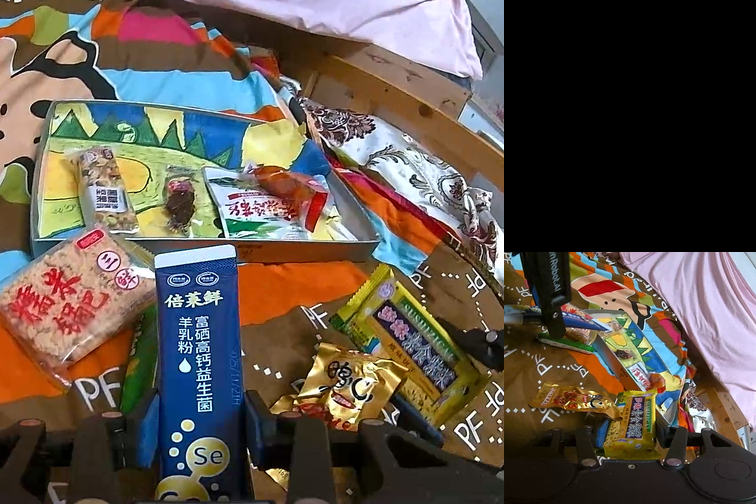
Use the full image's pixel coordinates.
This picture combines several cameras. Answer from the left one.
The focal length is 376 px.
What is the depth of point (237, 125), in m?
0.483
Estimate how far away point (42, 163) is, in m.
0.332
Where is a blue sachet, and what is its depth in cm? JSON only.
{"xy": [200, 357], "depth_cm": 13.6}
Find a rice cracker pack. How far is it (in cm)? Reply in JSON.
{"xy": [70, 301], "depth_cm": 22.3}
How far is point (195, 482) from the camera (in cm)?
12.6
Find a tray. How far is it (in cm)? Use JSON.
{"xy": [301, 253], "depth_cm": 35.2}
